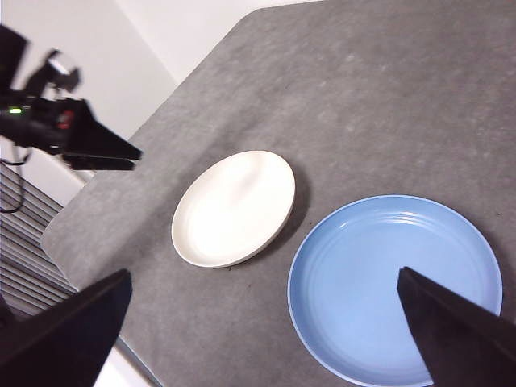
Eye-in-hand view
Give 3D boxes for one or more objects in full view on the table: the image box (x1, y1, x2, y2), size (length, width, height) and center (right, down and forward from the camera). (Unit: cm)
- white plate: [172, 151, 295, 268], [19.2, 18.5, 2.1], [-3.6, 2.1, 53.2] cm

